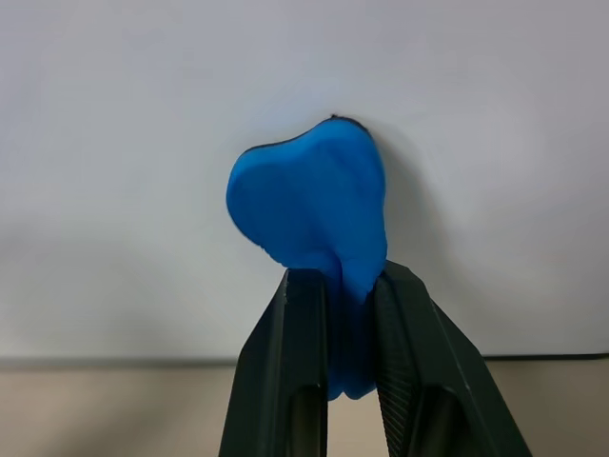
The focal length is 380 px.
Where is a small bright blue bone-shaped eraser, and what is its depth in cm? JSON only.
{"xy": [305, 195], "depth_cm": 8.4}
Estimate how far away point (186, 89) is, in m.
0.086
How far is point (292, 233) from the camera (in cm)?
8.7
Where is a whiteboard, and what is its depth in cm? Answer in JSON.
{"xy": [134, 100], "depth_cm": 8.8}
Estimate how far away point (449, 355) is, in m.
0.063
